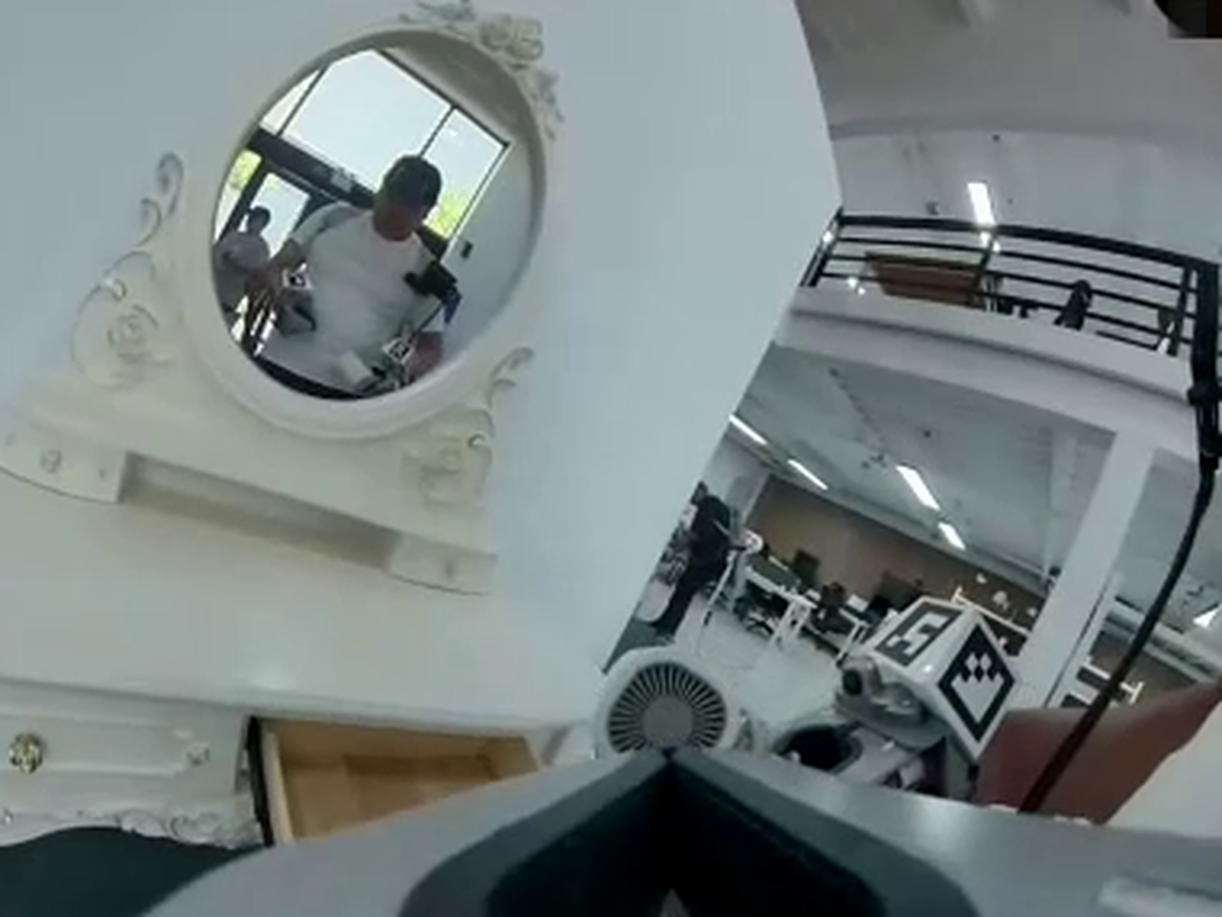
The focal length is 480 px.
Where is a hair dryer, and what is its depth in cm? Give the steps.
Pixel: (657, 709)
Edge pixels: (600, 703), (728, 693)
Span in the image = √((728 - 600)² + (703 - 693)²) = 128 px
True span ≈ 6.5 cm
Distance from the camera = focal length · true span / span in the image = 480 · 6.5 / 128 = 24.4 cm
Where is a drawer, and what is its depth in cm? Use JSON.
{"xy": [364, 783], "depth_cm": 47.7}
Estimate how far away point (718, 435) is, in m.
1.29
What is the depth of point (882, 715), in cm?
27.6
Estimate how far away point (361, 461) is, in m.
0.70
